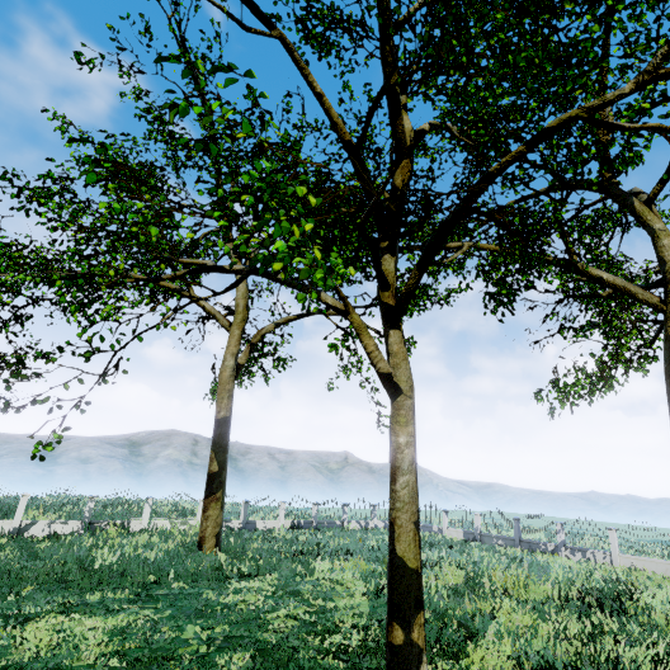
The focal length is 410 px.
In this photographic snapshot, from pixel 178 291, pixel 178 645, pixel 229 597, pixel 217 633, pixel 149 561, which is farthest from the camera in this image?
pixel 178 291

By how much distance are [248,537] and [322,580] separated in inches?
463

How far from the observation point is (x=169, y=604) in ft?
42.5

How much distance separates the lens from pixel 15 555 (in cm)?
1936

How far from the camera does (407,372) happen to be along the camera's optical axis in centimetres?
1001

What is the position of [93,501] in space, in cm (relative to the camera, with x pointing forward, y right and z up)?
(2553, -1427, -990)

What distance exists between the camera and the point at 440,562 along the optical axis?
2029 centimetres

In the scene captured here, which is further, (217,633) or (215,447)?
(215,447)

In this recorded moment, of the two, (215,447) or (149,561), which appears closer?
(149,561)

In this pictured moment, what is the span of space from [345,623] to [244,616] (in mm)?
2946

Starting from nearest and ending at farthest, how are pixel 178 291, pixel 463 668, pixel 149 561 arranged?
1. pixel 463 668
2. pixel 149 561
3. pixel 178 291

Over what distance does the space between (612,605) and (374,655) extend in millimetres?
10053

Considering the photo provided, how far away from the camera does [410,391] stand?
32.2ft

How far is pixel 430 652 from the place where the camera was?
9691mm

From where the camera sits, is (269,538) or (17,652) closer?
(17,652)

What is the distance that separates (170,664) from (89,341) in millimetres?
7407

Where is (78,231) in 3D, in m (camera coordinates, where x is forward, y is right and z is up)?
(12.61, -7.58, 3.10)

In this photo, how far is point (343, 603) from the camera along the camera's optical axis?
1386cm

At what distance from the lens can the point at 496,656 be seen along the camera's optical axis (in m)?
9.68

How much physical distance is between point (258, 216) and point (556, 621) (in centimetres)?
2360

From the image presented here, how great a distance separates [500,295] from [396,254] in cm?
430

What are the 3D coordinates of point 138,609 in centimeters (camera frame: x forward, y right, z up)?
(1246, -565, -800)

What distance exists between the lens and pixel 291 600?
1387 cm
